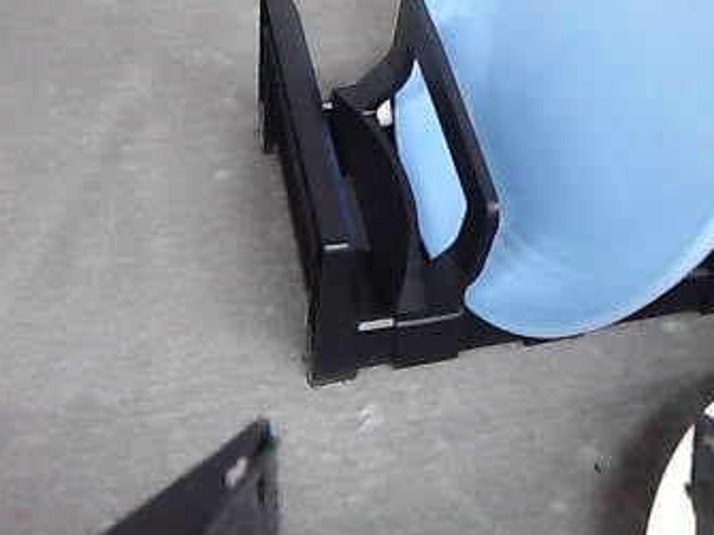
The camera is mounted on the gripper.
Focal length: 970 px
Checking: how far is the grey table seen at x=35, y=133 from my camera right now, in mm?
The camera is separated from the grey table seen at x=35, y=133 by 402 millimeters.
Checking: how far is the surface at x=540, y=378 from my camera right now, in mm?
The camera is separated from the surface at x=540, y=378 by 355 millimeters.
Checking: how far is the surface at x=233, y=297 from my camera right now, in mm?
The camera is separated from the surface at x=233, y=297 by 365 millimeters.
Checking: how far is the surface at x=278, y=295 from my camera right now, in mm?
The camera is separated from the surface at x=278, y=295 by 368 millimeters.
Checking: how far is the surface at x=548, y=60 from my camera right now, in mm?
The camera is separated from the surface at x=548, y=60 by 345 millimeters.
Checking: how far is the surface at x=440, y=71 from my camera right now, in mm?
The camera is separated from the surface at x=440, y=71 by 333 millimeters.
